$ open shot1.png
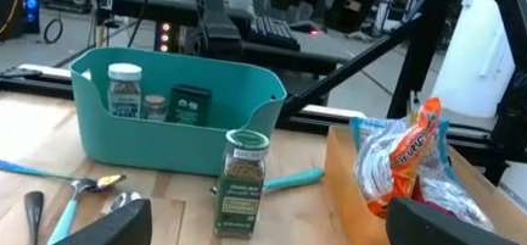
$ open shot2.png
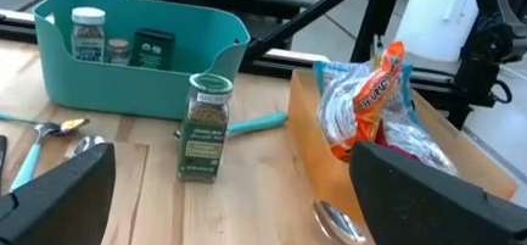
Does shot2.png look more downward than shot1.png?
Yes

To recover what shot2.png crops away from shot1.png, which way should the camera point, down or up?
Up

